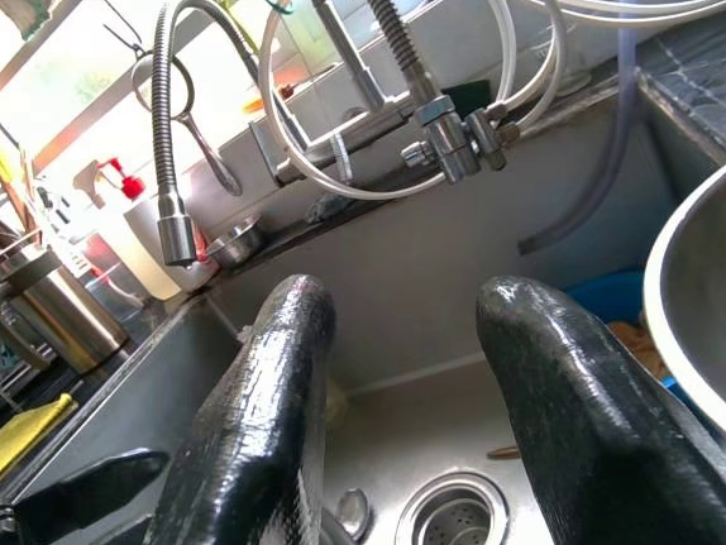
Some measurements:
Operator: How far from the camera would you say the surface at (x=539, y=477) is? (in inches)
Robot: 3.1 inches
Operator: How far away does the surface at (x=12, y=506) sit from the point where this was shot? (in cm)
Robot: 23.4 centimeters
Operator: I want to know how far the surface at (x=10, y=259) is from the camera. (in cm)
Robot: 56.9 centimeters
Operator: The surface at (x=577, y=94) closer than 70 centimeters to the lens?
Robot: Yes
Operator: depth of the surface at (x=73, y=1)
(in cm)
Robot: 56.5 centimeters
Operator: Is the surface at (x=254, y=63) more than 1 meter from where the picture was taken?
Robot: No
